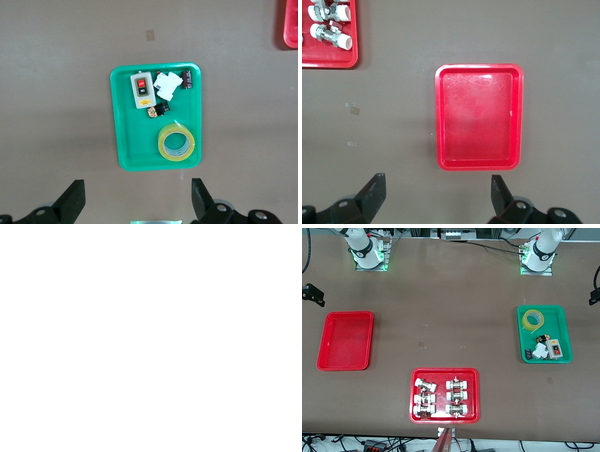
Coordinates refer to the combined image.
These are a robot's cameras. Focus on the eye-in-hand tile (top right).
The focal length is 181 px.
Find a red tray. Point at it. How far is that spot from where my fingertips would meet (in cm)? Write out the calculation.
Where the fingertips would meet: pixel (440, 178), depth ≈ 16.4 cm
Red tray: pixel (479, 117), depth ≈ 58.2 cm
Ahead = object depth − fingertip depth = 58.2 − 16.4 = 41.8 cm
Right of the fingertips ≈ 9.8 cm
Down from the fingertips ≈ -4.5 cm
Total distance = √(ahead² + right² + down²) = √(41.8² + 9.8² + (-4.5)²) = 43.2 cm
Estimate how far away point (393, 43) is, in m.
0.551
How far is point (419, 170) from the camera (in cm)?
60.8
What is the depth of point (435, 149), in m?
0.598
